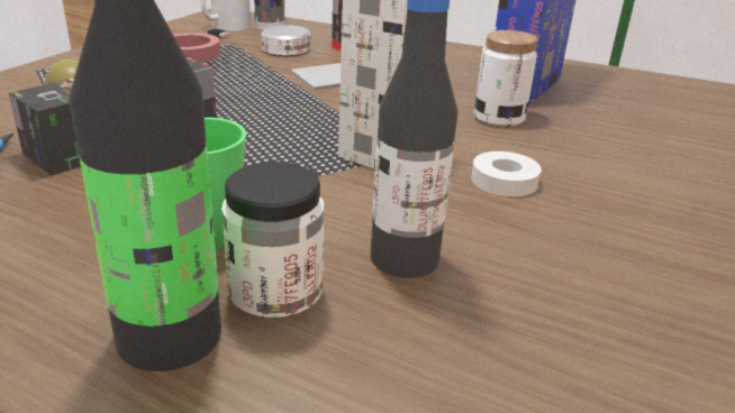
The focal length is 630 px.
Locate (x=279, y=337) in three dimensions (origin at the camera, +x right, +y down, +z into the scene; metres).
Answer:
(-0.064, 0.095, 0.456)

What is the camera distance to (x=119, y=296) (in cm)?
39.2

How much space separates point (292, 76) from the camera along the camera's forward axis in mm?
968

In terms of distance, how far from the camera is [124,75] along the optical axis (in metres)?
0.325

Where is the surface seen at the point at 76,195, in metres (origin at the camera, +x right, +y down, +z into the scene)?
(-0.295, -0.011, 0.618)

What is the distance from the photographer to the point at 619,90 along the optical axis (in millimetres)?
968

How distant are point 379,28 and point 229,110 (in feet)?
0.956

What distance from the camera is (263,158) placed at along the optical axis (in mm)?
710

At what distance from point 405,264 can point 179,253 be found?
0.204 metres

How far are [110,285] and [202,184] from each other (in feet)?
0.297

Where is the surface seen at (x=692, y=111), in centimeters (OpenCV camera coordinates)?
(44.4, -13.1, 90.0)

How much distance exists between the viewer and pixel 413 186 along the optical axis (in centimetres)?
48.6

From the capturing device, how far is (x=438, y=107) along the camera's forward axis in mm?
461

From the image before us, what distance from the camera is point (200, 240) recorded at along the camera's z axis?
39.3cm

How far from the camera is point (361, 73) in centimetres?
65.8

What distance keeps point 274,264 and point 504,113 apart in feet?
1.518
